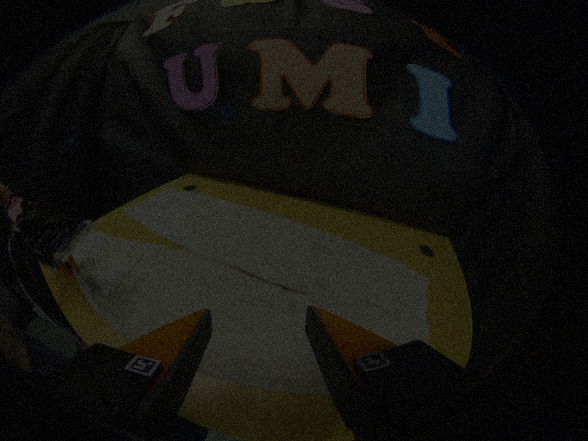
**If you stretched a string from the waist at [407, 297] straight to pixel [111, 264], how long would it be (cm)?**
61.8 cm

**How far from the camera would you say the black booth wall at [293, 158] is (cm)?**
50.6 cm

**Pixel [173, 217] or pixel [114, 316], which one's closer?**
pixel [114, 316]

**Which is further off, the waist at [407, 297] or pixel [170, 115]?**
pixel [170, 115]

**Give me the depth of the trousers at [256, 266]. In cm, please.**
36.5 cm

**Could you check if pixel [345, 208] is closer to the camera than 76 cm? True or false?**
true

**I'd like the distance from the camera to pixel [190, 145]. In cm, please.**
53.8 cm

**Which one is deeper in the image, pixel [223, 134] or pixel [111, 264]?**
pixel [223, 134]

